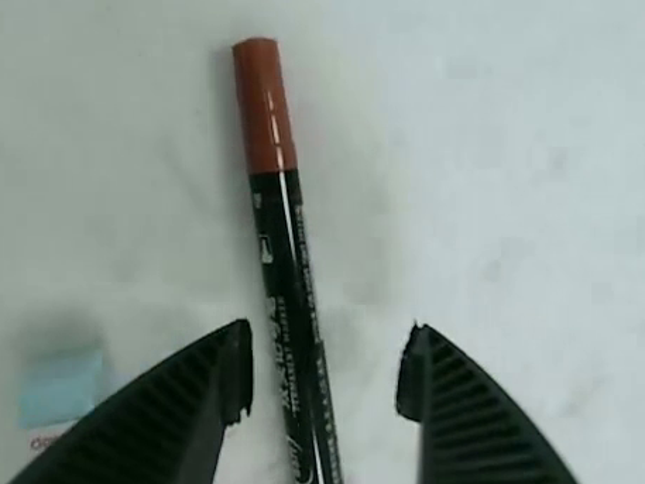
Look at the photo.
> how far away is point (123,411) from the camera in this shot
9.6 cm
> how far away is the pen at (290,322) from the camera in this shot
14.9 cm
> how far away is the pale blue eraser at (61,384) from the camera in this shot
14.2 cm
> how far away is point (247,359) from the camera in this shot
12.9 cm
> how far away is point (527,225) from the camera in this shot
16.1 cm
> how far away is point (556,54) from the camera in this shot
15.4 cm
